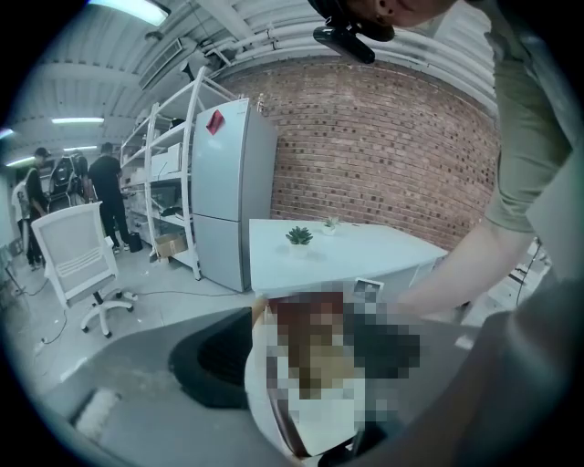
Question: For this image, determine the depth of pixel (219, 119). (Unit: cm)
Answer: I'd say 70.1 centimetres.

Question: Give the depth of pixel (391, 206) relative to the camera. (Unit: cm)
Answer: I'd estimate 107.5 centimetres.

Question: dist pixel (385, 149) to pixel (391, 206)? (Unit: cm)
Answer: They're about 51.4 centimetres apart.

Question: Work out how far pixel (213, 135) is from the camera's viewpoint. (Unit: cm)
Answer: It's 75.6 centimetres away.

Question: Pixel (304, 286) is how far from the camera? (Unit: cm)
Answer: About 29.7 centimetres.

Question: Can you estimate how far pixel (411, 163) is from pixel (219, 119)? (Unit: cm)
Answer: My estimate is 155.3 centimetres.

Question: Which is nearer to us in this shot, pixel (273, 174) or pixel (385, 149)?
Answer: Pixel (385, 149).

